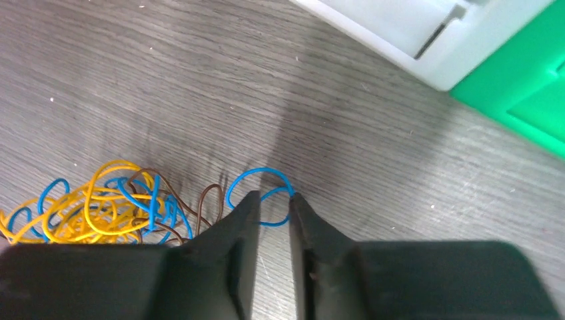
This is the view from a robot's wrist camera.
(1) Is the spot at pixel column 352, row 50 nearer to the camera than the white plastic tray located at column 400, row 27, or the other way round?
Solution: white plastic tray located at column 400, row 27
(2) What depth would a depth sensor at the camera report for the spot at pixel column 520, row 83? Answer in centimetres. A rough figure will do. Number only.
Solution: 8
(3) Depth reading at the spot at pixel column 362, row 117? Answer in centimetres. A rough figure will do. Number only.
Solution: 14
(4) Relative to the camera, is the spot at pixel column 264, row 265 nearer than the spot at pixel column 255, row 197?
Solution: no
(5) Measure the straight-line distance from the white plastic tray located at column 400, row 27 to the spot at pixel column 255, row 197. Answer in centimetres. A rough figure will do. Number only.
Solution: 9
